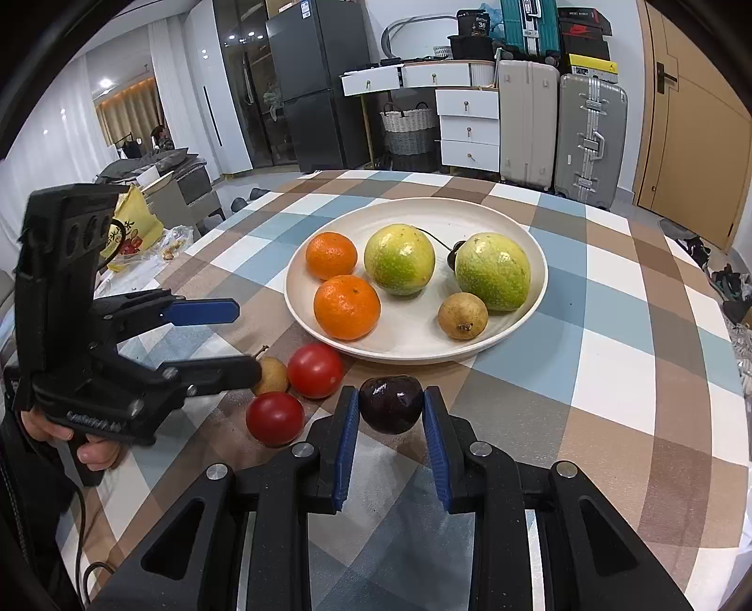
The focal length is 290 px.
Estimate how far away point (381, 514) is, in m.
0.12
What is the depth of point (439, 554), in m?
0.10
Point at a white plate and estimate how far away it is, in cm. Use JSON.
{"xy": [410, 326], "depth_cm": 19.1}
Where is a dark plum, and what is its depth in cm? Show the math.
Location: (391, 405)
Opposite edges: (389, 376), (393, 435)
Apparent span = √((393 - 389)² + (435 - 376)²) = 59 px
True span ≈ 2.5 cm
Depth = focal length × true span / apparent span = 290 × 2.5 / 59 = 12.3 cm
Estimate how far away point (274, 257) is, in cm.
28.8
